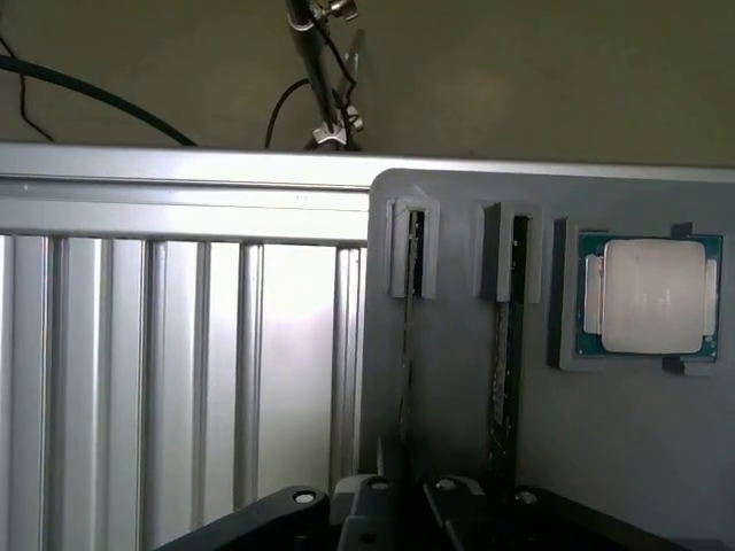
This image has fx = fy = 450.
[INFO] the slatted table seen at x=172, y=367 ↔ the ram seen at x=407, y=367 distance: 9.6 cm
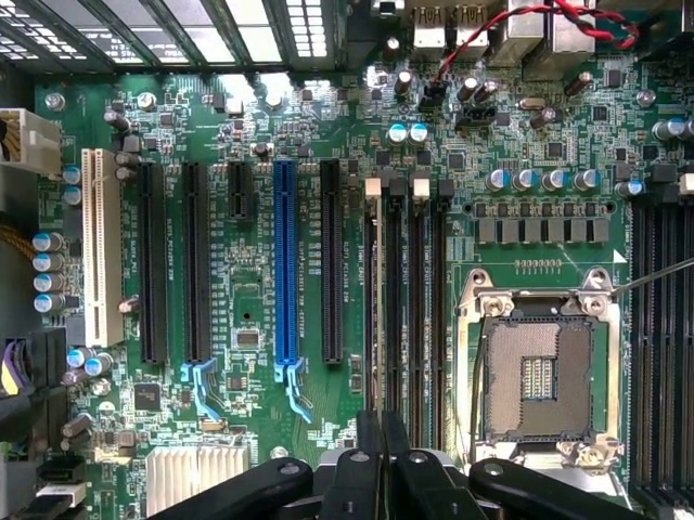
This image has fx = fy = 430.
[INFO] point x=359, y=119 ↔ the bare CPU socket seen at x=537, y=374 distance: 14.4 cm
